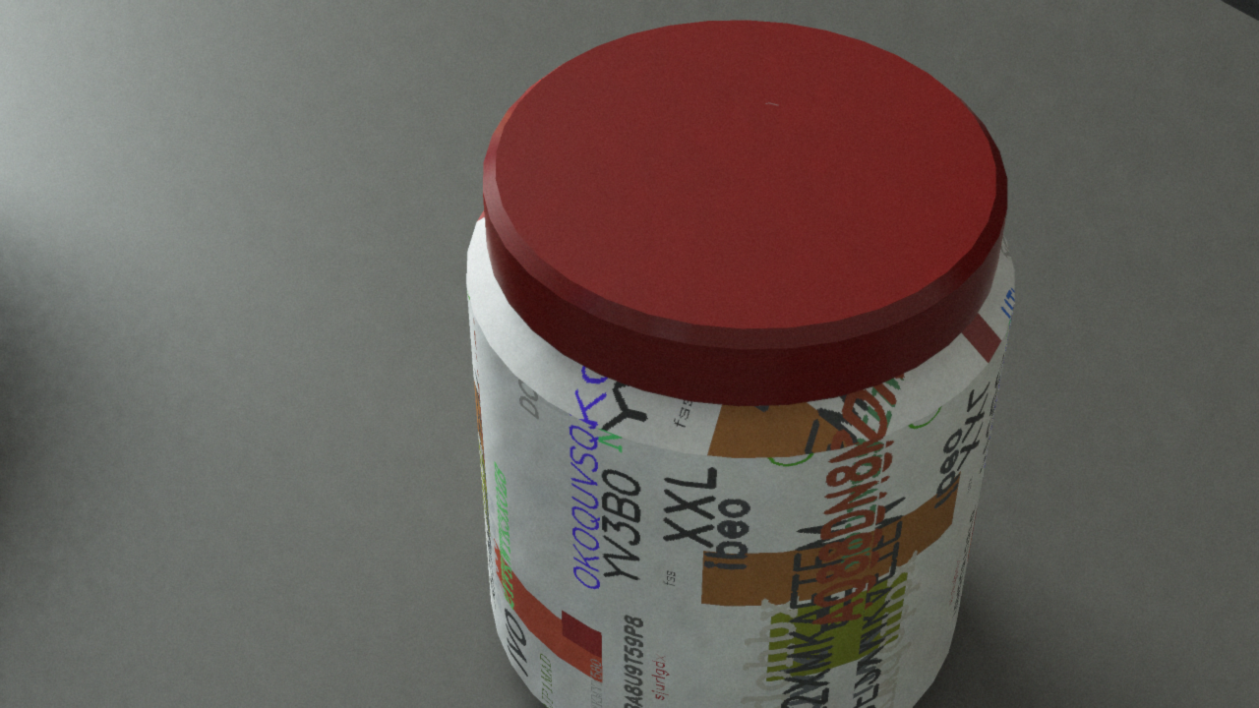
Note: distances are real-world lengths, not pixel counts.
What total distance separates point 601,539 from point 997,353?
0.066 meters

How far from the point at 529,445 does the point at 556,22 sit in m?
0.232

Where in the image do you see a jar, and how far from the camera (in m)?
(735,369), 0.269 m

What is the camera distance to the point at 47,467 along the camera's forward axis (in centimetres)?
39.0

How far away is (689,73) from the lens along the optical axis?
310 mm

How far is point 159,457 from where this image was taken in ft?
1.287

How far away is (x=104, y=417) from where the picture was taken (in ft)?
1.314

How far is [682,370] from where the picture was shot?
27.1cm

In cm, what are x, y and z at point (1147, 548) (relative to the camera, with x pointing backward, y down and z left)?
(-37.5, 3.7, -10.0)

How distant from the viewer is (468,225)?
0.446 meters

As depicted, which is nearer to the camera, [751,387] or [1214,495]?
[751,387]

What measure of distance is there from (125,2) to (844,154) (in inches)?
11.04

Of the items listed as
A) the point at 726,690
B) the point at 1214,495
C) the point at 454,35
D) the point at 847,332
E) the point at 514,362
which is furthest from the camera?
the point at 454,35

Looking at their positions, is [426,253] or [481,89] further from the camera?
[481,89]

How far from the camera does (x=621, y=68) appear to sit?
0.311m

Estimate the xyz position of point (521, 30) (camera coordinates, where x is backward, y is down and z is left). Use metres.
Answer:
(-0.503, -0.084, 0.028)

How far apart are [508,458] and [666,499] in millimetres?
33

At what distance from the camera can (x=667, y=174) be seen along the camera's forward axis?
0.291 m
